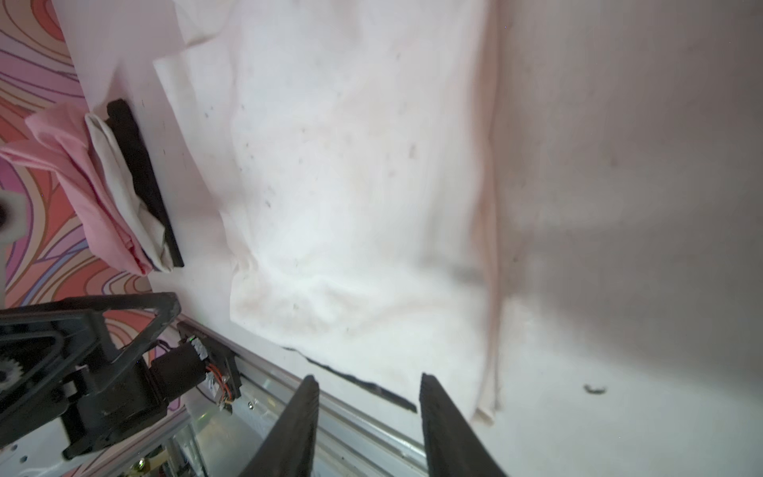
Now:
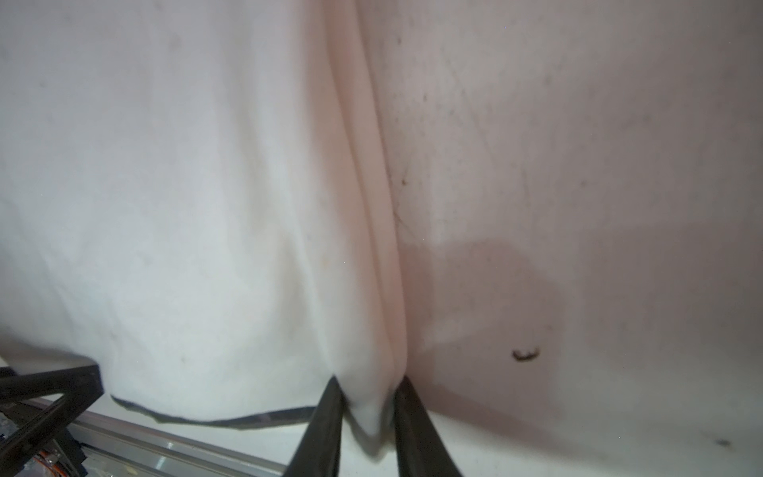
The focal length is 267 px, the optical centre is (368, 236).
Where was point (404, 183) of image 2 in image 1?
[512, 262]
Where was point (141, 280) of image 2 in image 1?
[338, 286]
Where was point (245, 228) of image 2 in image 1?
[413, 274]
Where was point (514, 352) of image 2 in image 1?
[586, 385]
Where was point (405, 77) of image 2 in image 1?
[521, 207]
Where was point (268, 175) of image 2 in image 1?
[433, 250]
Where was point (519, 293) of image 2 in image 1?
[589, 346]
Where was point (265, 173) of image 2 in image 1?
[431, 249]
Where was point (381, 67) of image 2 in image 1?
[507, 200]
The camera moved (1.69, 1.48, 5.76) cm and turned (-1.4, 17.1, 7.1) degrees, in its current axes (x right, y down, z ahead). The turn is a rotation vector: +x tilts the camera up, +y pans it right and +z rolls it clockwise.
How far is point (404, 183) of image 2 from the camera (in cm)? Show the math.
Match in image 1: (512, 262)
Lens distortion: small
Corrected for the turn = (512, 262) rotated by (1.4, -17.1, -7.1) degrees = (423, 242)
Parallax in y = 242 − 183 = 59 px
Pixels from centre = 242 − 236 = 6 px
Depth = (focal length × move down − pixels from centre × move ahead) ÷ parallax = (267 × 1.48 − 6 × 5.76) ÷ 59 = (395.16 − 34.56) ÷ 59 = 360.6 ÷ 59 = 6.1 cm
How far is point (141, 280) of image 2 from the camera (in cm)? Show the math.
Match in image 1: (338, 286)
Lens distortion: small
Corrected for the turn = (338, 286) rotated by (1.4, -17.1, -7.1) degrees = (259, 292)
Parallax in x = 259 − 141 = 118 px
Pixels from centre = 259 − 368 = -109 px
Depth = (focal length × move right − pixels from centre × move ahead) ÷ parallax = (267 × 1.69 − (-109) × 5.76) ÷ 118 = (451.23 − (-627.84)) ÷ 118 = 1079.07 ÷ 118 = 9.1 cm
